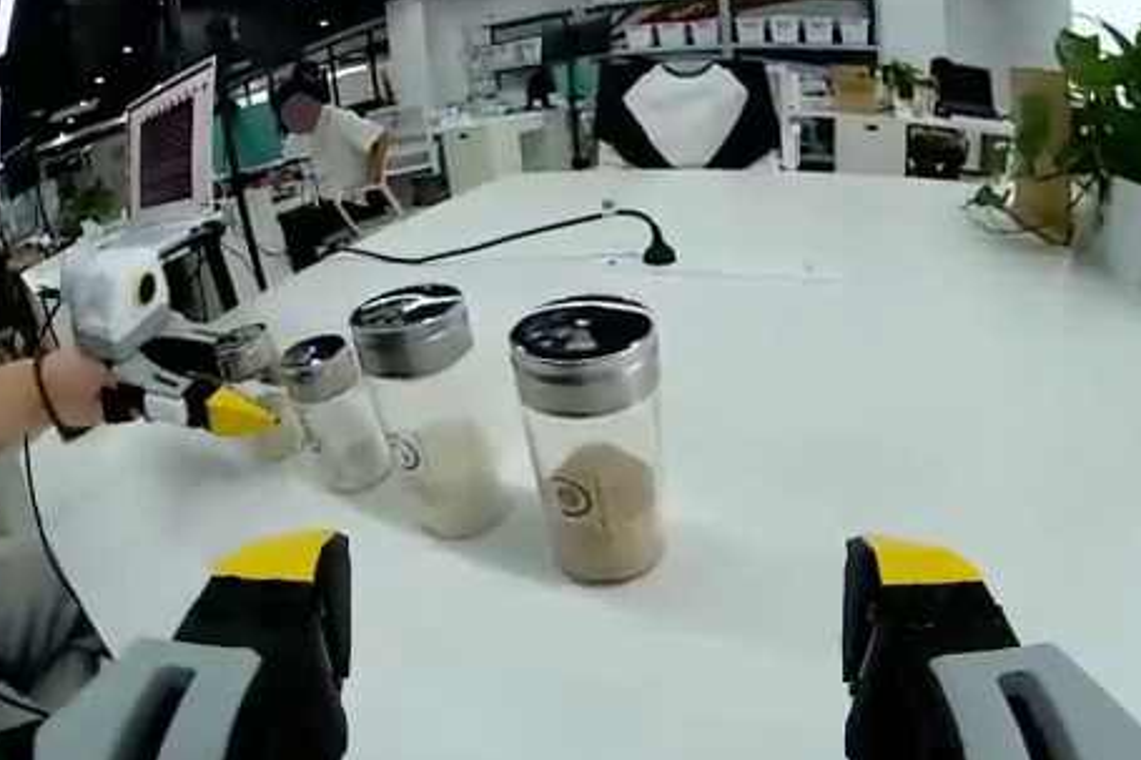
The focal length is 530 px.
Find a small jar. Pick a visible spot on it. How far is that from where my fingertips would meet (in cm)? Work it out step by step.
Where the fingertips would meet: pixel (640, 521), depth ≈ 12.8 cm
Small jar: pixel (588, 374), depth ≈ 17.0 cm
Ahead = object depth - fingertip depth = 17.0 - 12.8 = 4.2 cm
Right of the fingertips ≈ -1.4 cm
Down from the fingertips ≈ -3.3 cm
Distance = sqrt(ahead^2 + right^2 + down^2) = sqrt(4.2^2 + (-1.4)^2 + (-3.3)^2) = 5.5 cm
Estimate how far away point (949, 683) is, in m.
0.049
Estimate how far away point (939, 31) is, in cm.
354.9
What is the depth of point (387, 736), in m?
0.143
